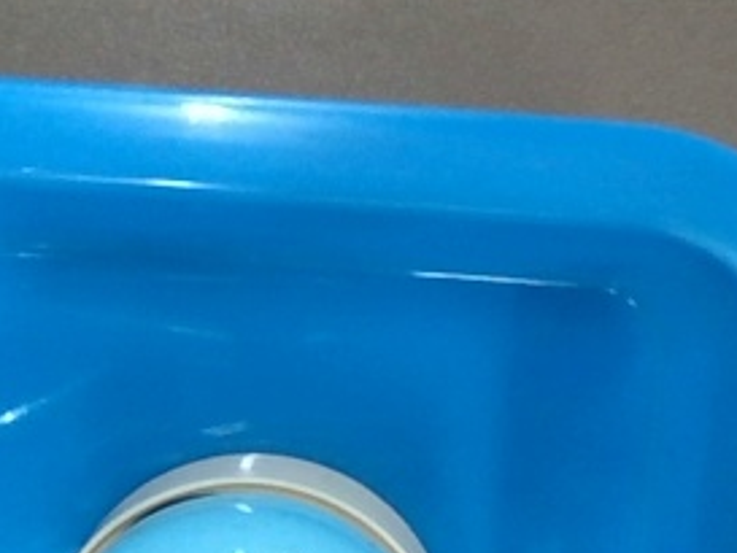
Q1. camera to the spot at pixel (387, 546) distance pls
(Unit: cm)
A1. approx. 15.9 cm

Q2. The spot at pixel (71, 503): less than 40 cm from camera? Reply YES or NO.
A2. YES

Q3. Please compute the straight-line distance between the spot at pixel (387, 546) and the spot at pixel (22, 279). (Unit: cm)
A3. approx. 7.2 cm

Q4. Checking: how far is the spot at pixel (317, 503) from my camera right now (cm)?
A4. approx. 15.9 cm

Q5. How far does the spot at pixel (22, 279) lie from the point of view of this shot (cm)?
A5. approx. 17.0 cm

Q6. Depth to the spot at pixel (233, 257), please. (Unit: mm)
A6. approx. 167 mm

